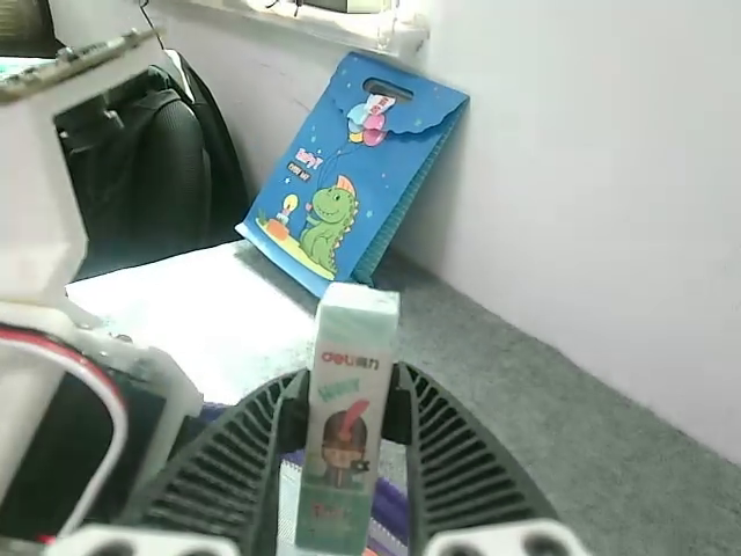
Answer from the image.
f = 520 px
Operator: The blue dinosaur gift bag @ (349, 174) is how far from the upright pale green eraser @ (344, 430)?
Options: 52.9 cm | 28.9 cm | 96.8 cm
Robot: 52.9 cm
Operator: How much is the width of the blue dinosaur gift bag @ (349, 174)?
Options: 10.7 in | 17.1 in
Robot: 10.7 in
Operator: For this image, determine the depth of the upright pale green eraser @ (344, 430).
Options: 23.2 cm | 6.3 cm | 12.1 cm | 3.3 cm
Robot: 12.1 cm
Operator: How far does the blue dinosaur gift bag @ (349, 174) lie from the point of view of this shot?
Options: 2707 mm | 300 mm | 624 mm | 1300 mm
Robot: 624 mm
